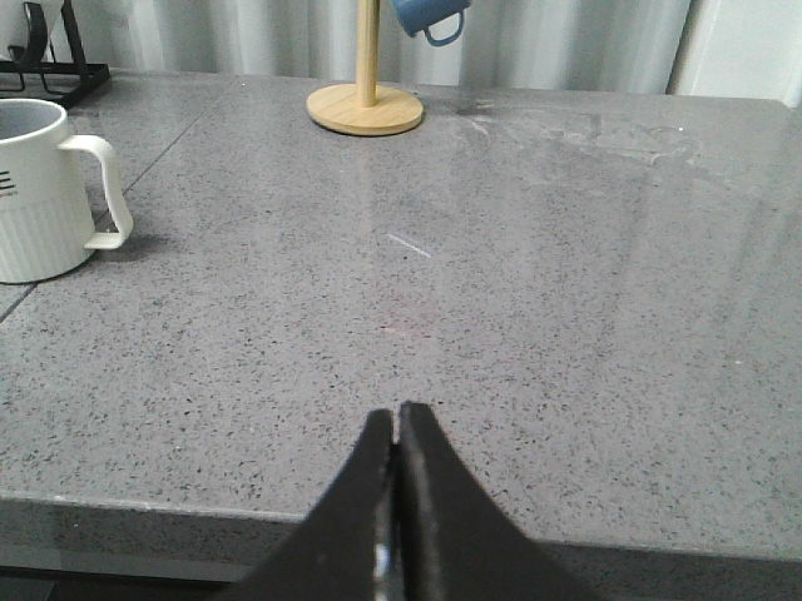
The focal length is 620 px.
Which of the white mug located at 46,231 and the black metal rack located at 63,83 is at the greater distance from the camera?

The black metal rack

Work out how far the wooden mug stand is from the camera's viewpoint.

Approx. 66.4 cm

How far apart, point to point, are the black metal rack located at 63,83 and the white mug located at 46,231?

Approx. 43.7 cm

